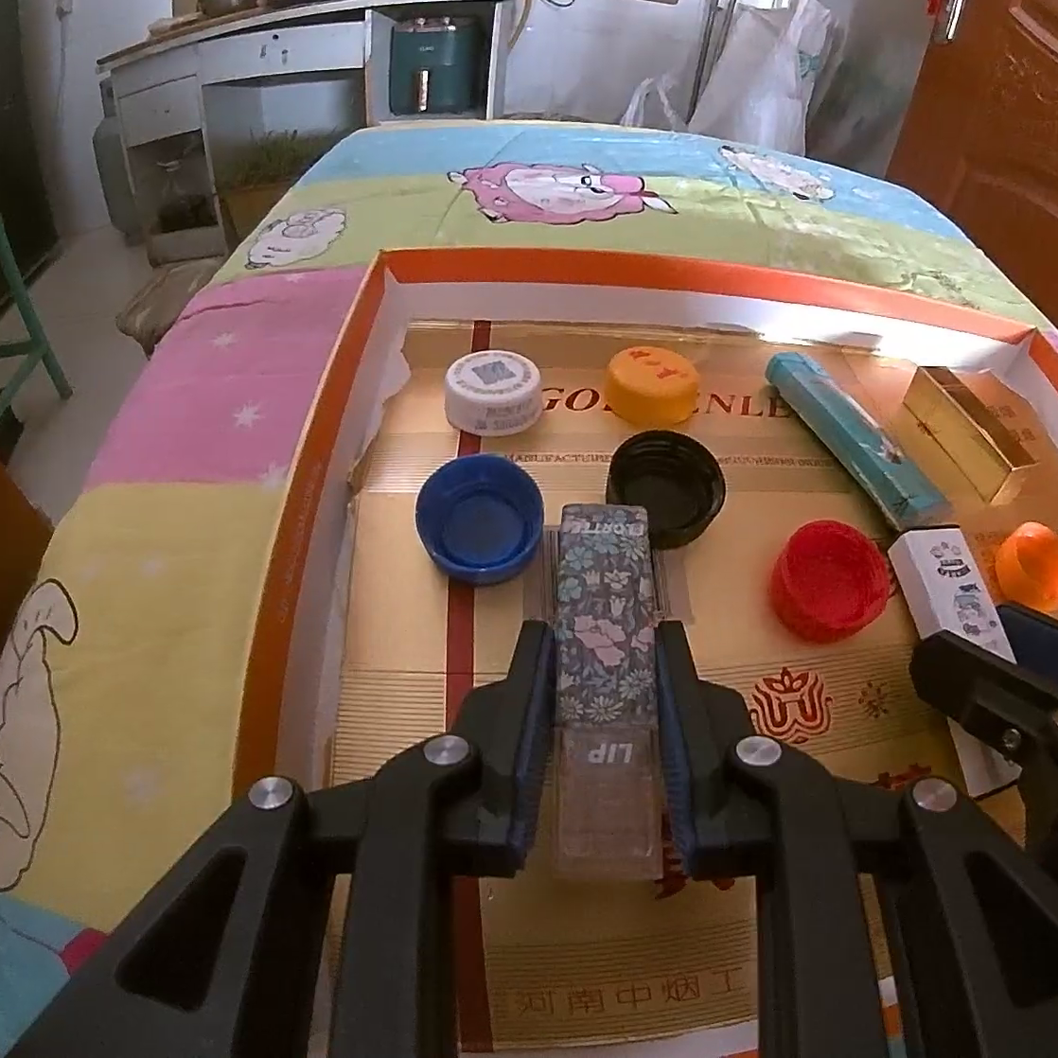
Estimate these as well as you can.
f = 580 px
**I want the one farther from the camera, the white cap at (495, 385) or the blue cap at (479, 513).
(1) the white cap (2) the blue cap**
1

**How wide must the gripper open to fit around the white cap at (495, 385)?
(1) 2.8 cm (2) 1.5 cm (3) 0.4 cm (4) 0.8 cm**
1

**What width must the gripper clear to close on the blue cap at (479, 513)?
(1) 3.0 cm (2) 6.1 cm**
1

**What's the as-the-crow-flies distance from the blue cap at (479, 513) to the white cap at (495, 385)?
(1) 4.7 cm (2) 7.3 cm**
1

